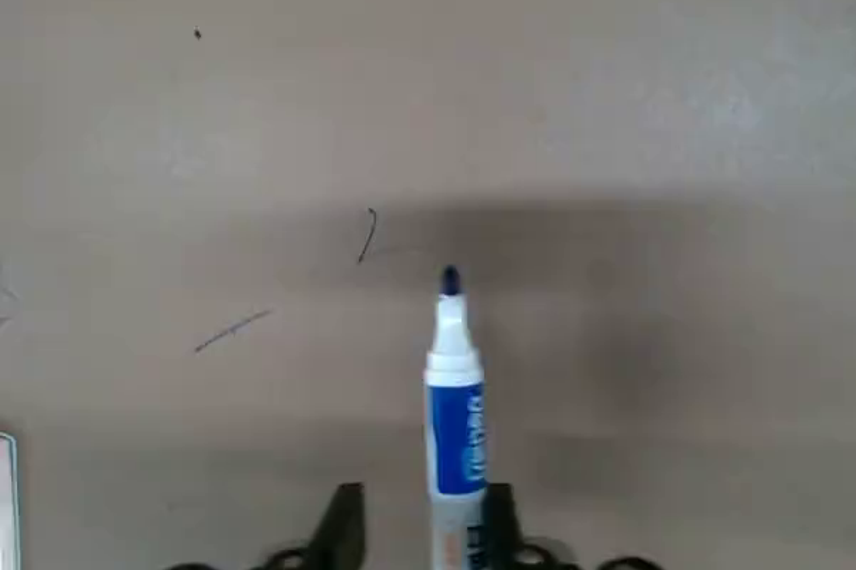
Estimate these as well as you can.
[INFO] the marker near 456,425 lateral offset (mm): right: 8
